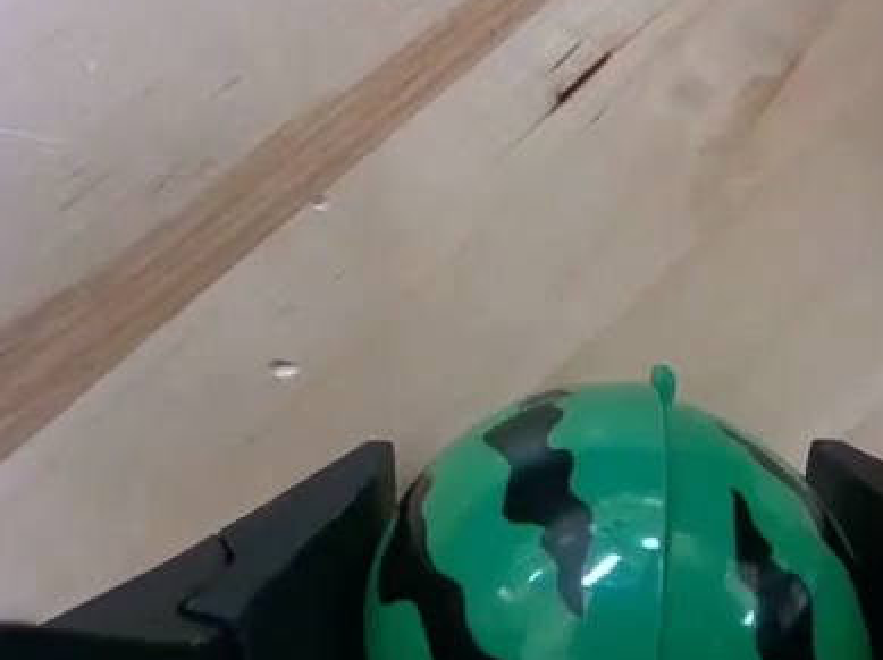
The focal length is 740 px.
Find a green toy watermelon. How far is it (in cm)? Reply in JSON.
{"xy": [614, 608], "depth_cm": 6.6}
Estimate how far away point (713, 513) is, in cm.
7.0
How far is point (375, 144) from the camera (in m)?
0.109
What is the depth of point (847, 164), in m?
0.126
